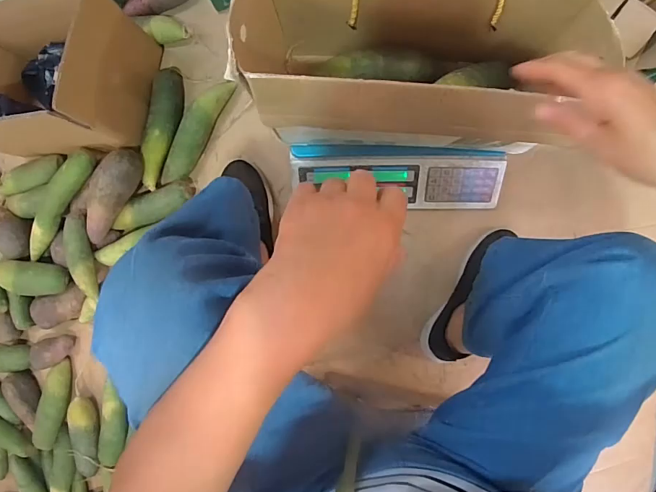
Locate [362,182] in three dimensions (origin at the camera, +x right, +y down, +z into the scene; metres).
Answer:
(0.023, -0.043, 0.295)

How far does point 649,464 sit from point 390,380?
63.7 cm

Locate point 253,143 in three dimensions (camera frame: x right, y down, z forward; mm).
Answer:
(-129, -175, 743)

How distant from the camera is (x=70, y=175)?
0.661 m

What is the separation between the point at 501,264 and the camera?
517 millimetres

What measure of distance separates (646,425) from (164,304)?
3.079 ft

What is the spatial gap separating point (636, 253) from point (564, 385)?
125 millimetres

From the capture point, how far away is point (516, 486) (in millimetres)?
364

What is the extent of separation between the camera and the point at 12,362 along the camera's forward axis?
27.44 inches

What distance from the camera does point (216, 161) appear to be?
2.452 feet

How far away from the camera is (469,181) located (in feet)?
2.165

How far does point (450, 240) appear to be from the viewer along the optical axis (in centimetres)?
71.1

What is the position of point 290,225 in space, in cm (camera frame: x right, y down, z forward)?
(-2.3, -1.2, 26.6)

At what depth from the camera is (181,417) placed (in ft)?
0.787

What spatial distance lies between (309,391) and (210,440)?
0.494ft

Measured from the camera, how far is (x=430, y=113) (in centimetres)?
39.5

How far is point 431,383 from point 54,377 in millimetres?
723
